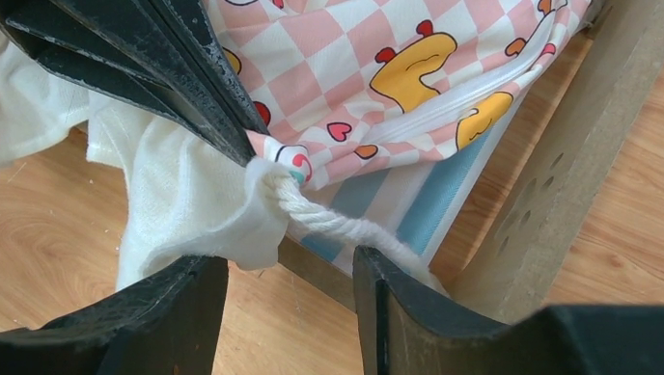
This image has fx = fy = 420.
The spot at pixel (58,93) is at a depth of 20.7 cm.
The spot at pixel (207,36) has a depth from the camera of 11.1 cm.
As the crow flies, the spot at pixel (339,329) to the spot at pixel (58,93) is 22.6 cm.
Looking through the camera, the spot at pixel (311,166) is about 12.4 cm away.
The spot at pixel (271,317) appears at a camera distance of 29.4 cm.
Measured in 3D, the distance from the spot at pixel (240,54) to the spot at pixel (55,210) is 27.9 cm.
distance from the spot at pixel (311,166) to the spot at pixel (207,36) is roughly 4.6 cm
